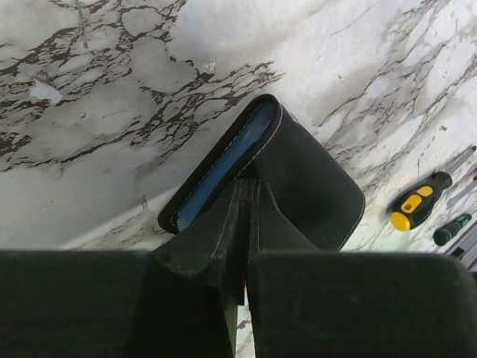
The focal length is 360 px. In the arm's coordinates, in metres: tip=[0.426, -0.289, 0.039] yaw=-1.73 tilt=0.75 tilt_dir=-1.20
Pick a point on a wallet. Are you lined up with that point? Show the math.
Wallet: at (266, 147)
Where the gripper would land if lowered straight down: (221, 167)
Offset right in the picture ≈ 0.010 m
Offset up in the picture ≈ 0.016 m
Picture right, in the arm's axes = (cos(yaw), sin(yaw)) = (cos(-1.73), sin(-1.73)) = (-0.159, -0.987)
Picture up, in the arm's axes = (-sin(yaw), cos(yaw)) = (0.987, -0.159)
Move = offset right × picture right + offset up × picture up = 0.010 × (-0.159, -0.987) + 0.016 × (0.987, -0.159) = (0.014, -0.012) m
Goal = tip + move = (0.426, -0.289) + (0.014, -0.012) = (0.440, -0.301) m
Distance to move = √(0.014² + (-0.012)²) = 0.018 m
Lined up (within 0.02 m)? 0.018 < 0.02, so yes
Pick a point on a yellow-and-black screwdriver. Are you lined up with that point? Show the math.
Yellow-and-black screwdriver: at (412, 207)
Where the gripper would land if lowered straight down: (221, 167)
Offset right in the picture ≈ 0.173 m
Offset up in the picture ≈ -0.106 m
Picture right, in the arm's axes = (cos(yaw), sin(yaw)) = (cos(-1.73), sin(-1.73)) = (-0.159, -0.987)
Picture up, in the arm's axes = (-sin(yaw), cos(yaw)) = (0.987, -0.159)
Move = offset right × picture right + offset up × picture up = 0.173 × (-0.159, -0.987) + (-0.106) × (0.987, -0.159) = (-0.132, -0.154) m
Goal = tip + move = (0.426, -0.289) + (-0.132, -0.154) = (0.294, -0.443) m
Distance to move = √((-0.132)² + (-0.154)²) = 0.203 m
Lined up (within 0.02 m)? 0.203 ≥ 0.02, so no
